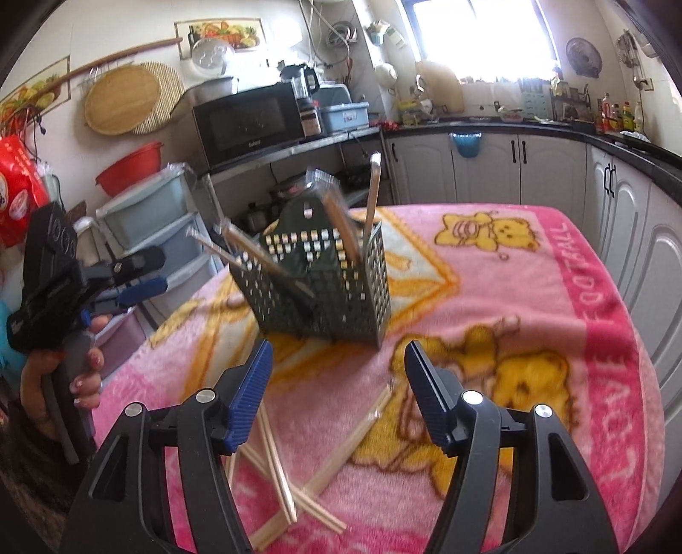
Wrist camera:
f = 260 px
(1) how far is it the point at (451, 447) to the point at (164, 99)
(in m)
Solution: ~1.388 m
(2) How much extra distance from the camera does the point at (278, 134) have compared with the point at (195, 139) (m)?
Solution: ~0.111 m
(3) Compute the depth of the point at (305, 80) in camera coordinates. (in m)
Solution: ~0.995 m
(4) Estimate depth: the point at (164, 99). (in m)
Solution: ~0.770 m
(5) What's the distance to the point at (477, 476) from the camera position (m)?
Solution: ~0.043 m
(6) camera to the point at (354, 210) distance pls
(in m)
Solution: ~0.707 m
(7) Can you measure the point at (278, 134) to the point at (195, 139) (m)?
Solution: ~0.310 m
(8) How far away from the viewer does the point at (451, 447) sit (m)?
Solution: ~0.060 m
